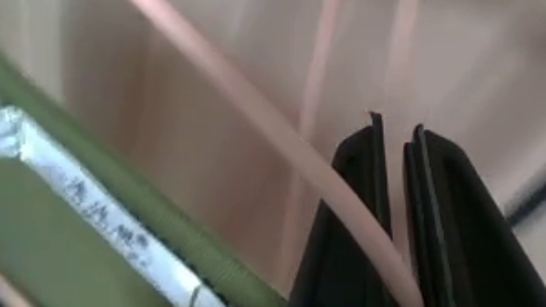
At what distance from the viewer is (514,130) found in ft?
2.191

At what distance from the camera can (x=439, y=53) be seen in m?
0.610

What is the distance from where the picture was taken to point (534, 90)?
610 mm

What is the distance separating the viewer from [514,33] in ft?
1.864

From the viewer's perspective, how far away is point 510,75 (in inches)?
23.66

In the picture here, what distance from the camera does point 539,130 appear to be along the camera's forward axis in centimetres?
65.2
